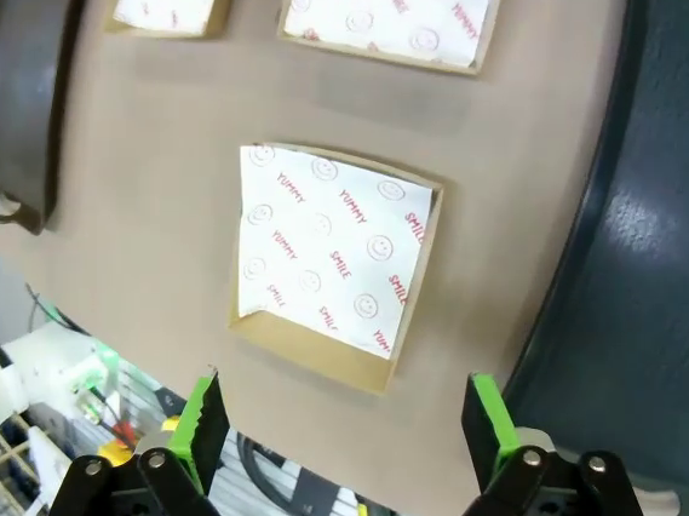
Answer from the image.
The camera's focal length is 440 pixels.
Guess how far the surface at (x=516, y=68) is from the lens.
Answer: The depth is 0.24 metres.
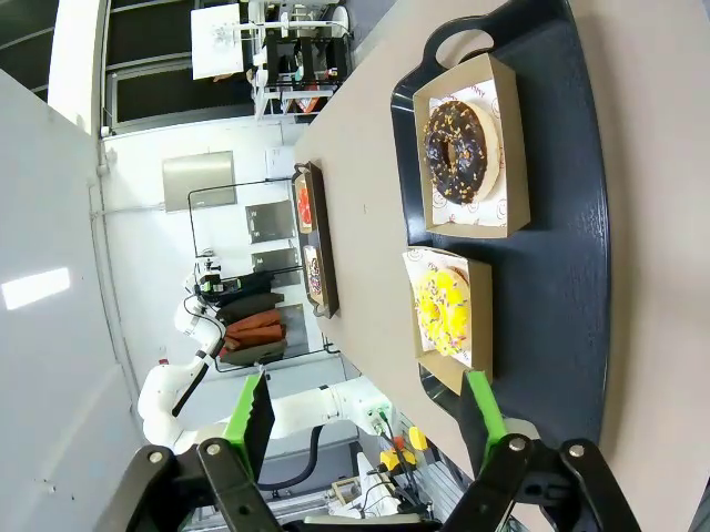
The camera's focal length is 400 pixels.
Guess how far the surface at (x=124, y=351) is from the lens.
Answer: The depth is 3.93 metres.
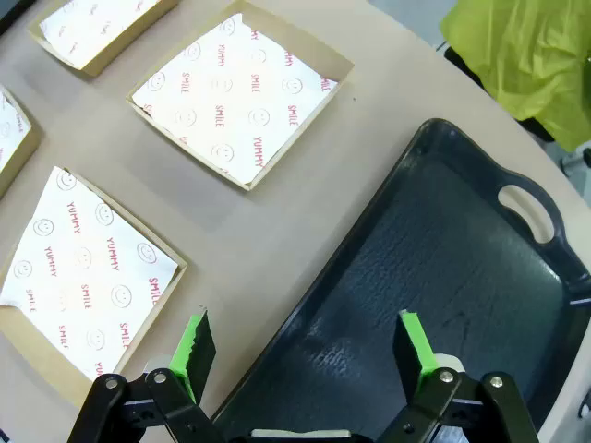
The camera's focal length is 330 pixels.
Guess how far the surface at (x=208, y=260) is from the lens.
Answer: The depth is 0.25 metres.
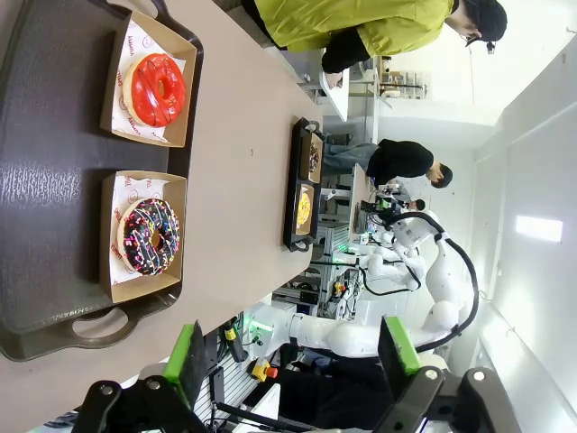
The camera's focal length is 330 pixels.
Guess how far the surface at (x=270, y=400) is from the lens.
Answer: The depth is 1.21 metres.
